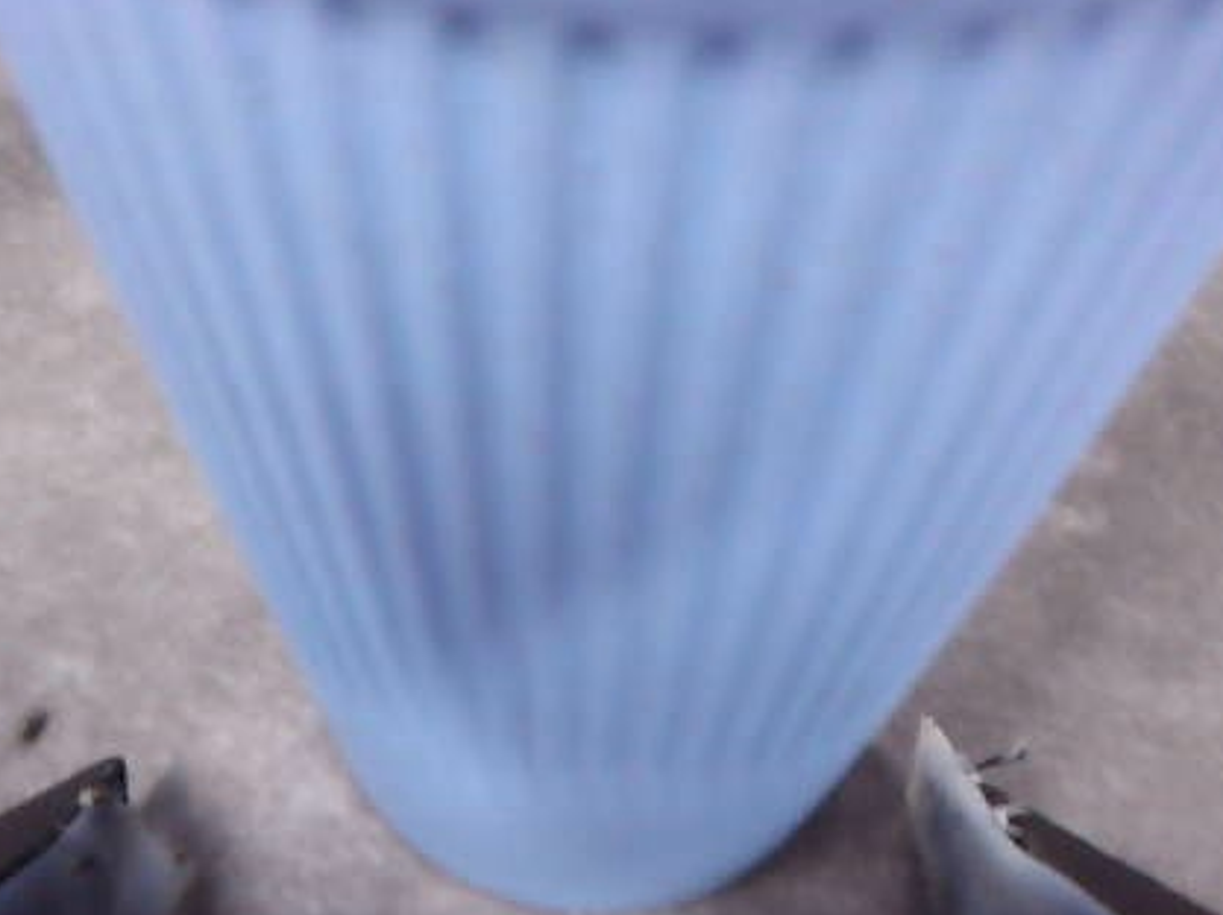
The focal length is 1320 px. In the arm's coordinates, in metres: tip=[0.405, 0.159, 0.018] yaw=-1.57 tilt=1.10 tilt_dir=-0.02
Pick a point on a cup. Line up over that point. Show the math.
Cup: pixel (646, 403)
Spot straight below the gripper: (536, 815)
Offset right in the picture ~ 0.000 m
Offset up in the picture ~ -0.027 m, after correcting for the viewing angle (in raw pixels, the point is above the landing spot)
Picture right, in the arm's axes = (cos(yaw), sin(yaw)) = (cos(-1.57), sin(-1.57)) = (0.001, -1.000)
Picture up, in the arm's axes = (-sin(yaw), cos(yaw)) = (1.000, 0.001)
Move = offset right * picture right + offset up * picture up = 0.000 * (0.001, -1.000) + (-0.027) * (1.000, 0.001) = (-0.027, 0.000) m
Goal = tip + move = (0.405, 0.159) + (-0.027, 0.000) = (0.378, 0.159) m
Length of the move = sqrt((-0.027)**2 + 0.000**2) = 0.027 m
Already lined up (within 0.02 m)? 0.027 >= 0.02, so no
